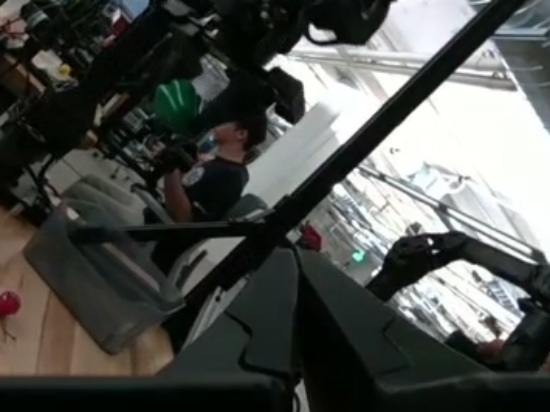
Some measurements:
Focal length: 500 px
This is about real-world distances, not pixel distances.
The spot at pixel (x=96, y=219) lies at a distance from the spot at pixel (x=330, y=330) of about 721 mm.
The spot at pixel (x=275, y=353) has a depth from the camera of 63 mm.
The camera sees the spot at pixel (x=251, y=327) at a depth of 70 mm.
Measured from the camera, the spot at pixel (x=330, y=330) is 76 mm away.
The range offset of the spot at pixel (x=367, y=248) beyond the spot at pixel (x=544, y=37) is 2327 mm.
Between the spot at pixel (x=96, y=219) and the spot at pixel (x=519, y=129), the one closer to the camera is the spot at pixel (x=96, y=219).
